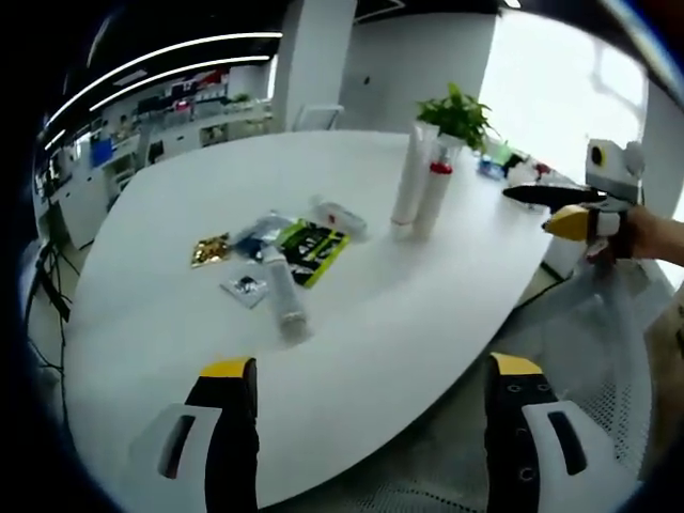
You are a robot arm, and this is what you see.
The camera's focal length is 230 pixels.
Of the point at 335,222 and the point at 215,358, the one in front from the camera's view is the point at 215,358.
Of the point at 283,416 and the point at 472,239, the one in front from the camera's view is the point at 283,416.
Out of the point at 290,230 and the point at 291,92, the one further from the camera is the point at 291,92.
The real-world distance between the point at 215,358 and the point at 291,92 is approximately 276.7 cm.
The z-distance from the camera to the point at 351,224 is 34.1 cm.
